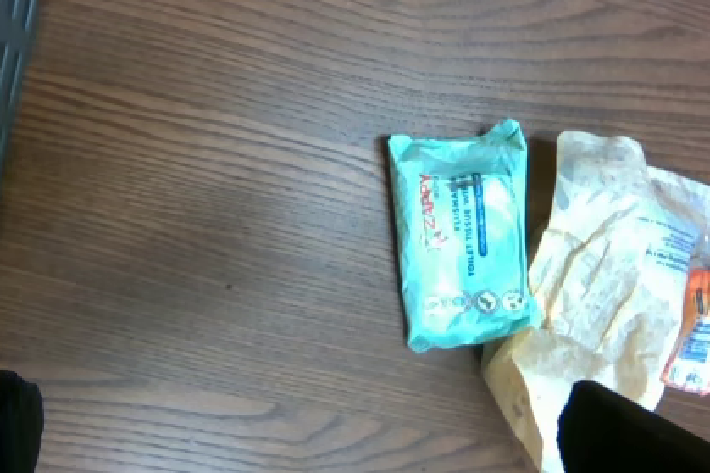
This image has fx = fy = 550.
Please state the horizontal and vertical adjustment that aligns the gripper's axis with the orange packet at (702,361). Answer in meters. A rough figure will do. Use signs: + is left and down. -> (-0.23, 0.14)
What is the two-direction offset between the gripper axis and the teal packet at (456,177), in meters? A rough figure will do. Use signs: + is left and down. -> (-0.09, 0.05)
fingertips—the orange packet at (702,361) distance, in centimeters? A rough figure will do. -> 32
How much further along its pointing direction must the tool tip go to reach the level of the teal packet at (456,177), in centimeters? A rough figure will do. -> 21
